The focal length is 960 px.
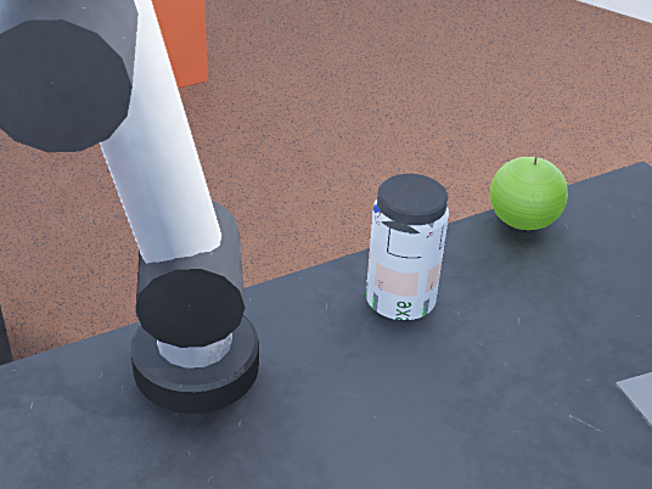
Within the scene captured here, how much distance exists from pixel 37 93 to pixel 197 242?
0.774ft

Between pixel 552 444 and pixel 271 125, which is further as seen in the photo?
pixel 271 125

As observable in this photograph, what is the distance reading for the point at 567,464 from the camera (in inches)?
31.70

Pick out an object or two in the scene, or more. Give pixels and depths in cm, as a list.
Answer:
- jar (406, 246): 86.3 cm

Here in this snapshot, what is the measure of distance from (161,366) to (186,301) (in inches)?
3.77

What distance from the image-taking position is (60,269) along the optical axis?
2.289m

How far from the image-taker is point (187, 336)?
77.7 cm

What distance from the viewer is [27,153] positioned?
2.662 meters

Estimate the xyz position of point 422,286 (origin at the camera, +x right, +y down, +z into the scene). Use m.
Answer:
(0.089, 0.039, 0.897)

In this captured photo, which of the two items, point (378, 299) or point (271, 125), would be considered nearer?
point (378, 299)

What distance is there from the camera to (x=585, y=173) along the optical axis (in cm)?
268.6

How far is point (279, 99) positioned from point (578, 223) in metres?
1.971

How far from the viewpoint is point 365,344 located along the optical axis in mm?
900

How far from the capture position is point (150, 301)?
2.454 ft

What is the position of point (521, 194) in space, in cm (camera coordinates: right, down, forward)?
(19.8, -5.1, 99.7)

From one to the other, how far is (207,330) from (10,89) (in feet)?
0.996

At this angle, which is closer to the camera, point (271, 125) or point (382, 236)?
point (382, 236)

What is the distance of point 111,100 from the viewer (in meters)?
0.539
